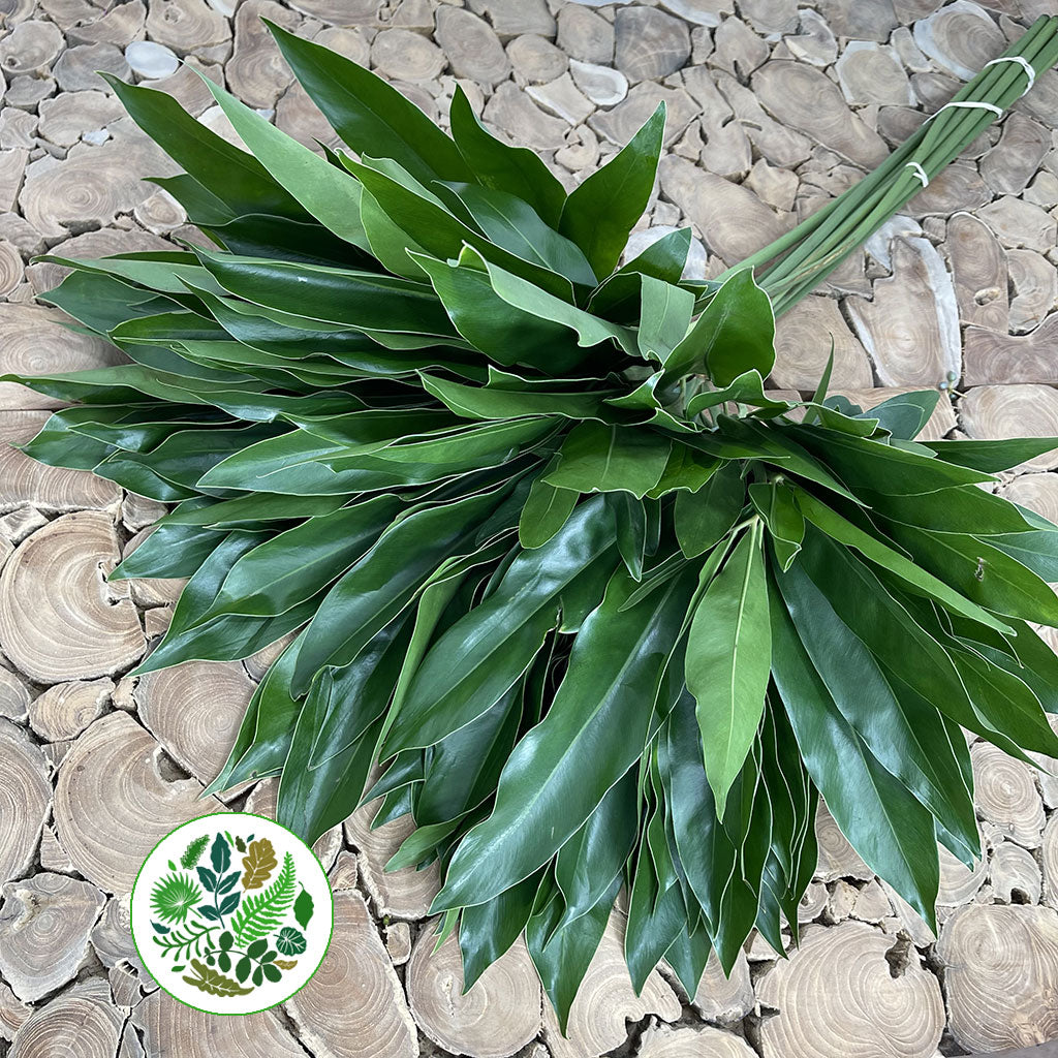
Question: what's the real distance the green leaf at pixel (573, 744) to the cut wood round at pixel (119, 801)
Use cm.
Answer: 22.1 centimeters.

Question: If I'm looking through this camera, how far away is the green leaf at pixel (573, 744)? Use cm.
Answer: 54.0 centimeters.

Question: How far does the cut wood round at pixel (119, 801) lie from the point of view of this shot? Use cm.
Answer: 61.1 centimeters.

Question: Does the camera see the white elastic tie at pixel (969, 106) at a greater distance than point (194, 157)? Write 1 for yes and 0 for no.
Answer: 1

Question: What's farther from the viewpoint: point (727, 175) or point (633, 527)?
Answer: Point (727, 175).

Question: How far from the camera would you say point (478, 3) is? Use cm.
Answer: 79.1 centimeters.

